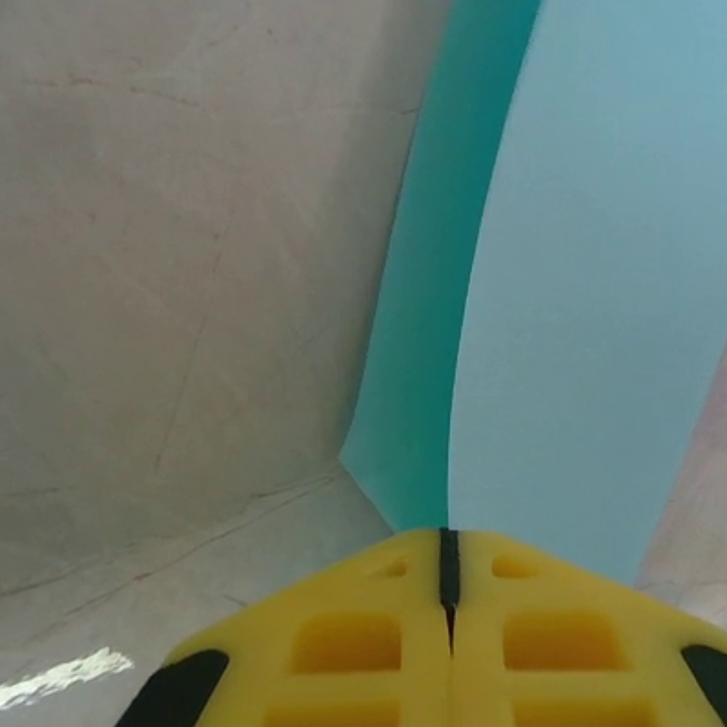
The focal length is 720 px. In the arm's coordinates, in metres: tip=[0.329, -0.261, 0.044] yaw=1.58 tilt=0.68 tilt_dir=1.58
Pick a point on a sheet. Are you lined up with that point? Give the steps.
Sheet: pixel (638, 225)
Spot straight below the gripper: (374, 498)
Gap right in the image ≈ 0.050 m
Gap up in the image ≈ 0.032 m
Image right, in the arm's axes = (cos(yaw), sin(yaw)) = (cos(1.58), sin(1.58)) = (-0.009, 1.000)
Image up, in the arm's axes = (-sin(yaw), cos(yaw)) = (-1.000, -0.009)
Move = gap right × image right + gap up × image up = 0.050 × (-0.009, 1.000) + 0.032 × (-1.000, -0.009) = (-0.032, 0.050) m
Target = tip + move = (0.329, -0.261) + (-0.032, 0.050) = (0.297, -0.211) m
Length of the move = √((-0.032)² + 0.050²) = 0.059 m
Lined up (within 0.02 m)? 0.059 ≥ 0.02, so no
